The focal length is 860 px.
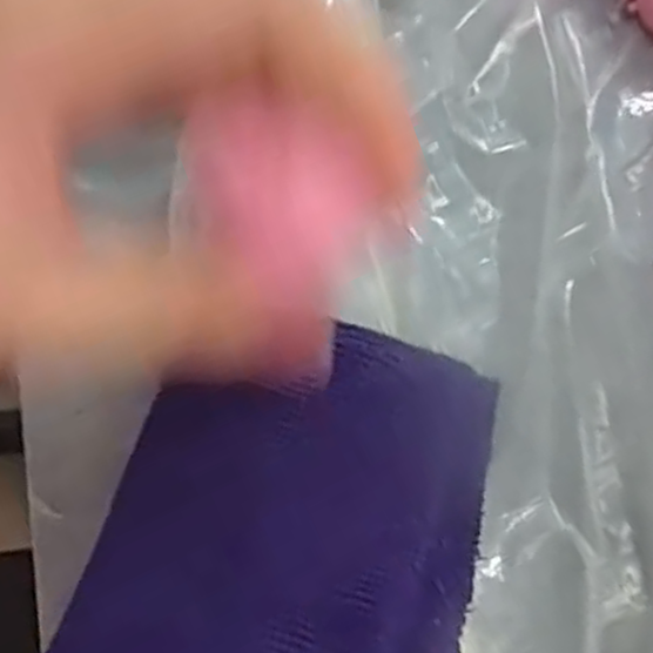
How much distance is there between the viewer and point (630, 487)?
0.213 metres

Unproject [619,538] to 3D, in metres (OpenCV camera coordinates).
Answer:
(0.072, 0.052, 0.209)

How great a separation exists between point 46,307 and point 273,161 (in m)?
0.048

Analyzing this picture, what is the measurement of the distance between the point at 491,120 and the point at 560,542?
0.405ft

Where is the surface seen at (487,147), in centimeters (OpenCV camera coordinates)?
(4.7, -5.2, 25.1)

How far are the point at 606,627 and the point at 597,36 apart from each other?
0.584 feet

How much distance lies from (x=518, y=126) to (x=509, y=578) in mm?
130

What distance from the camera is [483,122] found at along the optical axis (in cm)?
25.3

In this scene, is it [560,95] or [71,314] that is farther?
[560,95]

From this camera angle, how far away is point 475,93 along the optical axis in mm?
255

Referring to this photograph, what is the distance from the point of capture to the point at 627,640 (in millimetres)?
194

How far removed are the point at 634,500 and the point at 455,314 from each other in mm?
66

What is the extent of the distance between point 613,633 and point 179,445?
0.110 m

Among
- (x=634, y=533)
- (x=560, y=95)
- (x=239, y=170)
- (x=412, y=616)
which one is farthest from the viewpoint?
(x=560, y=95)

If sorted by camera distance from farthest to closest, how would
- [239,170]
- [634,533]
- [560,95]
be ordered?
[560,95] → [634,533] → [239,170]

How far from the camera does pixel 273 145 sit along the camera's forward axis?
14.2cm

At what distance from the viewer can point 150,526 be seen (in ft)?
0.637

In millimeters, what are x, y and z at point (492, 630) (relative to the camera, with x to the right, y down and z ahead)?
(38, 70, 195)

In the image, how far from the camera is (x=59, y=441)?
215 mm

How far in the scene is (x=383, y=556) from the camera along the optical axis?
7.40 inches

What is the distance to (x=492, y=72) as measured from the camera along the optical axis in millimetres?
261

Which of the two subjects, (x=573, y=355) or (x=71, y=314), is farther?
(x=573, y=355)

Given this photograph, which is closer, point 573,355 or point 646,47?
point 573,355
